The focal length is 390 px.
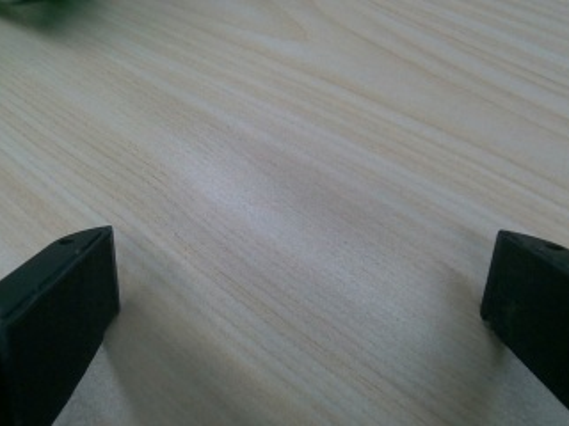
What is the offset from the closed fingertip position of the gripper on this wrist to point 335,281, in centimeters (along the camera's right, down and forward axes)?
(1.1, 1.1, -1.1)

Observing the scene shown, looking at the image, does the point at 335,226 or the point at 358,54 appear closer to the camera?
the point at 335,226

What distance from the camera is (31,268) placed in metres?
0.06

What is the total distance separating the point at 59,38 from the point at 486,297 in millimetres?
164

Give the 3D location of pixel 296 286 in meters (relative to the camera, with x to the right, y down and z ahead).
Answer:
(0.003, 0.019, 0.101)

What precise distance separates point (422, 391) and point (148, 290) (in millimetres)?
71

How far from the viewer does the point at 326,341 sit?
9.5 cm

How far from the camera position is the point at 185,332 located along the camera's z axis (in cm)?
9.4

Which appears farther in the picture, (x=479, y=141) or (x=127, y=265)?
(x=479, y=141)

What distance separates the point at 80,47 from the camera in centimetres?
13.7

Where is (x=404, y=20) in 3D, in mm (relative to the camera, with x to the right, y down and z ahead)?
(46, -75, 151)

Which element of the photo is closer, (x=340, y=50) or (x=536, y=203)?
(x=536, y=203)

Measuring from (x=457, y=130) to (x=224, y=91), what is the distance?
77mm

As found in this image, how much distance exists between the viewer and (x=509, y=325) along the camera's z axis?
0.08 m

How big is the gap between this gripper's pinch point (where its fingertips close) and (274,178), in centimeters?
1.8

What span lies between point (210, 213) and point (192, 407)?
1.95 inches

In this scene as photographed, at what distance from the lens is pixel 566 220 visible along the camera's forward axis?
0.11 meters

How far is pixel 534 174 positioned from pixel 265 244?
84mm

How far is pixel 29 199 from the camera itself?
0.11 metres

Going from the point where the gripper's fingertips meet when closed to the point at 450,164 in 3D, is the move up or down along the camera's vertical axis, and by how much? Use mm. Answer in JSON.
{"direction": "up", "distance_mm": 21}

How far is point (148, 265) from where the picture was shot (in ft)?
0.33

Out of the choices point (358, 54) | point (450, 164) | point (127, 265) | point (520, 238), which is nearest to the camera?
point (520, 238)

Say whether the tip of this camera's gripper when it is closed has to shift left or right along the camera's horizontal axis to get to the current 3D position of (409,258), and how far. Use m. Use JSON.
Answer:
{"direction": "right", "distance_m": 0.032}

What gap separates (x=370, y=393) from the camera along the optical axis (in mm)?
90

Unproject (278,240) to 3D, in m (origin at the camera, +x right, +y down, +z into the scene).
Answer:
(-0.002, 0.008, 0.106)

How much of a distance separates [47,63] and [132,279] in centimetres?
9.1

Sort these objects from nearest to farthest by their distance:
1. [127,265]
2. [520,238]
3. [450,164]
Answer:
[520,238] < [127,265] < [450,164]
